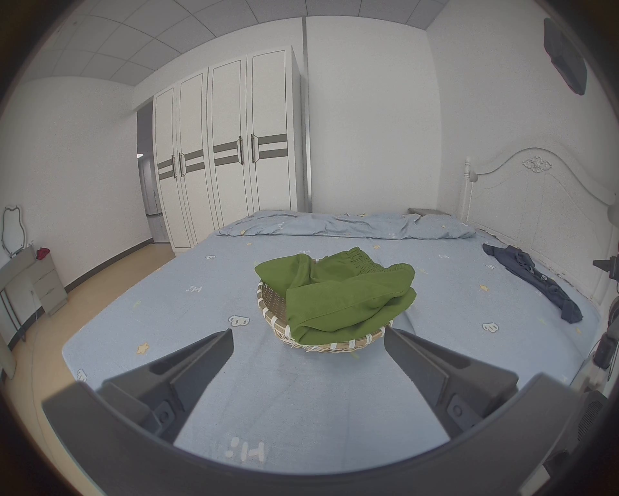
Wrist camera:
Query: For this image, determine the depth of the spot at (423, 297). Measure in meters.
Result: approx. 0.389 meters
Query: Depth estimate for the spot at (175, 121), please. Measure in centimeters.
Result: approx. 113.5 centimeters
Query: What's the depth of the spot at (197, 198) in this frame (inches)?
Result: approx. 56.6 inches
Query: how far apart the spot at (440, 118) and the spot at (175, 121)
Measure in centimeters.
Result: approx. 287.1 centimeters
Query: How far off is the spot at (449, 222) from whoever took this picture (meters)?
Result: approx. 0.875 meters
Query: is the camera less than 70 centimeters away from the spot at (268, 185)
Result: no
